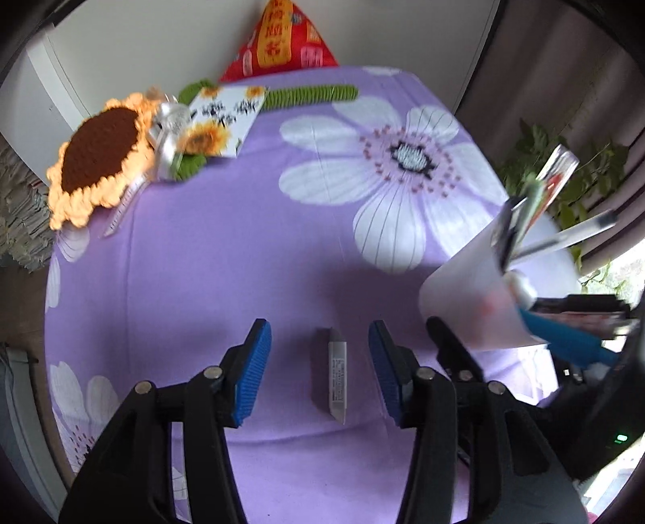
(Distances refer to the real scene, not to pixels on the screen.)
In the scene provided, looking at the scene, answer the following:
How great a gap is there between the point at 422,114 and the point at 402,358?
291mm

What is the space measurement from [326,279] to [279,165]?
0.115 m

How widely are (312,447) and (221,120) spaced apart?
0.952ft

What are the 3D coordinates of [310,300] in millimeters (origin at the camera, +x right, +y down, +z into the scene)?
(-10, 25, 170)

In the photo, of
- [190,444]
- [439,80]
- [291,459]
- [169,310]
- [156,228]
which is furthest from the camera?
[439,80]

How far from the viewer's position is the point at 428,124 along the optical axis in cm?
24.3

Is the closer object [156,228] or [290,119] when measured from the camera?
[156,228]

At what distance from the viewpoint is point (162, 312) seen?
162 mm

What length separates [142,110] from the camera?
0.629 feet

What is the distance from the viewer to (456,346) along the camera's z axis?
0.397 ft

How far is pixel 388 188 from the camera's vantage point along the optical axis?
20.6 centimetres

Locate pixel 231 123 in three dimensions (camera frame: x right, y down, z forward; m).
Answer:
(-0.090, -0.137, 0.201)

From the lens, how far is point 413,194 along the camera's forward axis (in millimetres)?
205

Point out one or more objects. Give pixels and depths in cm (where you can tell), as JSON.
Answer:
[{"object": "red printed cushion", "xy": [282, 40]}, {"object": "green crocheted stem", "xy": [315, 95], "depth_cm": 23.5}, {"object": "purple flowered cloth", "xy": [242, 250], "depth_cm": 18.2}, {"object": "sunflower card", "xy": [224, 121], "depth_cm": 20.1}, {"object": "crocheted sunflower", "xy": [97, 157]}, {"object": "printed label", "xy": [337, 375], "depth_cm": 13.9}]

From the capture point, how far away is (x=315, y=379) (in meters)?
0.150

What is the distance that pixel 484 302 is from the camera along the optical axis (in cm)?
9.8

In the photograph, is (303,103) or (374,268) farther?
(303,103)

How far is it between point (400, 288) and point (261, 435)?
144mm
